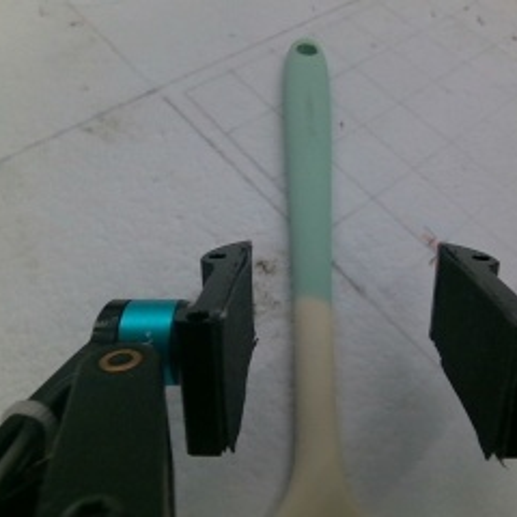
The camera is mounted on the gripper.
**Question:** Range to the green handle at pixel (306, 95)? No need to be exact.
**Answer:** 16 cm.

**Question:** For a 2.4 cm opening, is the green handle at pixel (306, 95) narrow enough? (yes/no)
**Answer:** Yes.

